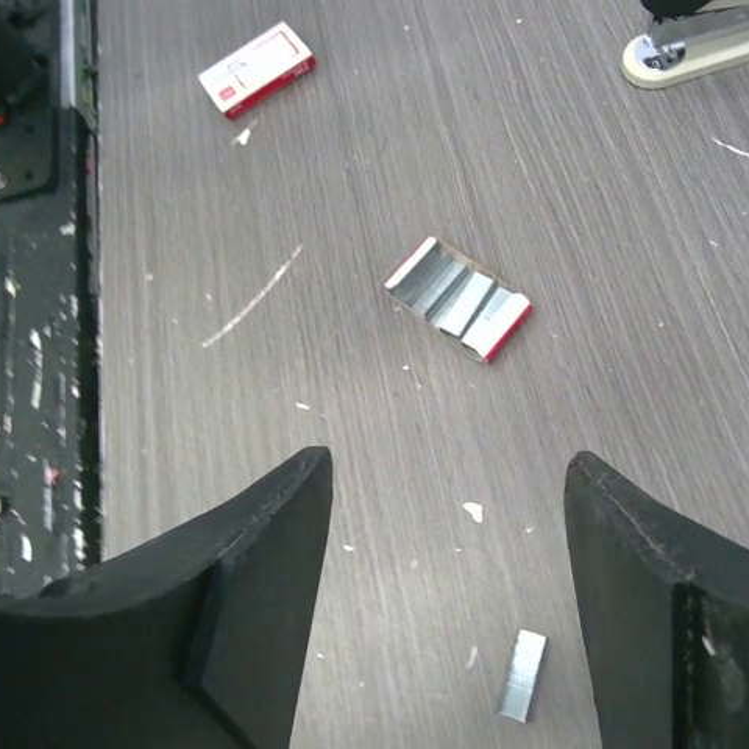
Please estimate the real-world length of the small red-edged box at (259,69), taking its longest visible dimension.
[A] 6.8 centimeters
[B] 3.8 centimeters
[A]
Along the viewing direction, how far away is the stapler at (710,35)?
[A] 37.6 centimeters
[B] 21.6 centimeters
[A]
